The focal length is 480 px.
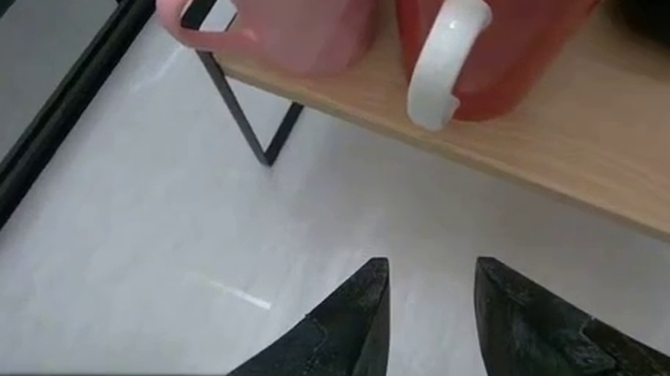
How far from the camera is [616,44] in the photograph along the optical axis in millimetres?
270

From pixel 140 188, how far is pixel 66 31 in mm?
1485

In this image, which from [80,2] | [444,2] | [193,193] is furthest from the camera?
[80,2]

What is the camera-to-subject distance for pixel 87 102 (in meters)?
0.465

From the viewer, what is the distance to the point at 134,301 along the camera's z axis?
0.401 m

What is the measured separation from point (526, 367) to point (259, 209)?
0.360 m

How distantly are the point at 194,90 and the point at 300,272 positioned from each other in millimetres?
202

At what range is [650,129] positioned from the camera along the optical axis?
0.816 ft

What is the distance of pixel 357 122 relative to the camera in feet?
0.906

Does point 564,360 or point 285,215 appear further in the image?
point 285,215

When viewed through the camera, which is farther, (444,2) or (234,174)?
(234,174)

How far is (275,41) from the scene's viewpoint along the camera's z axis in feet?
0.804

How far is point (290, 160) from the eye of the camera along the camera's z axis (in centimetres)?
43.2

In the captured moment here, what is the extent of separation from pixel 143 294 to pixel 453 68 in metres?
0.336

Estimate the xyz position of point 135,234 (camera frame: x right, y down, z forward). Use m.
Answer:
(-0.166, 0.039, 0.422)

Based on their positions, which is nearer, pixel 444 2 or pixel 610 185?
pixel 444 2

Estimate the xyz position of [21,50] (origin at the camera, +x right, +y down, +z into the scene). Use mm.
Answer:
(-987, -434, 1641)

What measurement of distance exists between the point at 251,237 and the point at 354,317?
1.134 feet

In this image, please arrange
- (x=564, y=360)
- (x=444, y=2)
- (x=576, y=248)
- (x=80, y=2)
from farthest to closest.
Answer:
(x=80, y=2) → (x=576, y=248) → (x=444, y=2) → (x=564, y=360)

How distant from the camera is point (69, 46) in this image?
64.09 inches

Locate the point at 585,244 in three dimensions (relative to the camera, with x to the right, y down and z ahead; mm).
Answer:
(210, 47, 375)

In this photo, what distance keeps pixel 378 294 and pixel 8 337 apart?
423 mm

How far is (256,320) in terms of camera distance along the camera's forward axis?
15.17 inches
